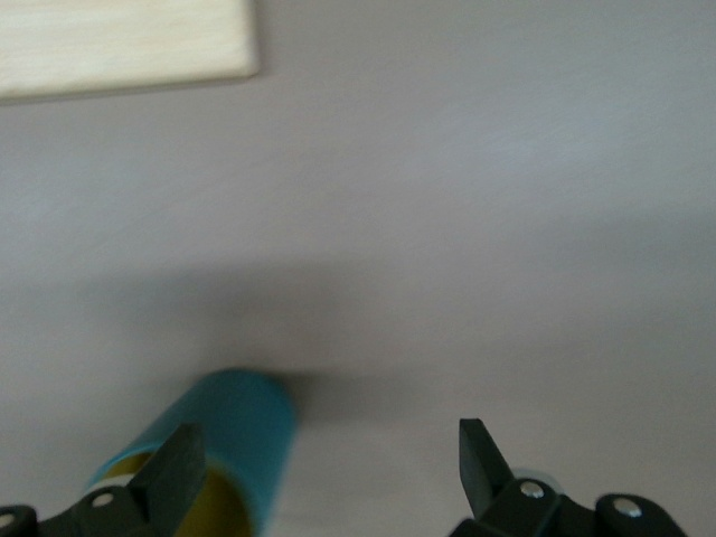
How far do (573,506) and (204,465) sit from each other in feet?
0.379

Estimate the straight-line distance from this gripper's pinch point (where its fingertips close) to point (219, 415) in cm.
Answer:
7.8

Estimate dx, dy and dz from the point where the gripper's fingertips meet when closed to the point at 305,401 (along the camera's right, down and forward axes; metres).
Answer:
(-0.023, 0.021, 0.105)

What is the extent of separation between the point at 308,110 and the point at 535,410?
0.227 m

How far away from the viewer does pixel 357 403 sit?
0.269 metres

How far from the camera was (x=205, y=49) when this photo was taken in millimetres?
234

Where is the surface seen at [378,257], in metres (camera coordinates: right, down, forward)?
(0.011, -0.007, 0.258)

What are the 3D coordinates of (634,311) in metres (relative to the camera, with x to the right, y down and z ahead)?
(0.165, 0.025, 0.258)

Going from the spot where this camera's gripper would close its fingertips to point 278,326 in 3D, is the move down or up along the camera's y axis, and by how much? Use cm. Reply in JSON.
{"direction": "up", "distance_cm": 2.6}

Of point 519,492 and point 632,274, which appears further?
point 632,274

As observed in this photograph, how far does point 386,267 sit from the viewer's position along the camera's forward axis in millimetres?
258

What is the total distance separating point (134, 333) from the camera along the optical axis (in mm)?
266

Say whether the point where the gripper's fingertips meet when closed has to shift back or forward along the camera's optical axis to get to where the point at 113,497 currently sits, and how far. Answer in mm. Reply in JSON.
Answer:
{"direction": "back", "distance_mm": 60}

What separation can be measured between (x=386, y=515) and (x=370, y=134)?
238mm

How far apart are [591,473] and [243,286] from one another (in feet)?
0.812

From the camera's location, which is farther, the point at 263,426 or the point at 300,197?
the point at 300,197

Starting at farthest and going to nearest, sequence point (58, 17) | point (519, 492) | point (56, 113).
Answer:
point (56, 113) > point (58, 17) > point (519, 492)

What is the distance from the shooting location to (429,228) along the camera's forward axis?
0.836 ft

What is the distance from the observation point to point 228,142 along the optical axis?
0.251 m

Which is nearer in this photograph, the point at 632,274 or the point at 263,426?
the point at 263,426

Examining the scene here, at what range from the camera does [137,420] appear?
0.273 meters

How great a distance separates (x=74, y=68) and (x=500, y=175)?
242 millimetres

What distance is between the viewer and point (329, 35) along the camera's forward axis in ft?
0.796

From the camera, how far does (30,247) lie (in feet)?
0.848

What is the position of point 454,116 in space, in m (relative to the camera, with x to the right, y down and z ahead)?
(0.054, -0.088, 0.247)

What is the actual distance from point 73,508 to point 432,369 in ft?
0.651

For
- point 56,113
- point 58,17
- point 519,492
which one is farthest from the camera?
point 56,113
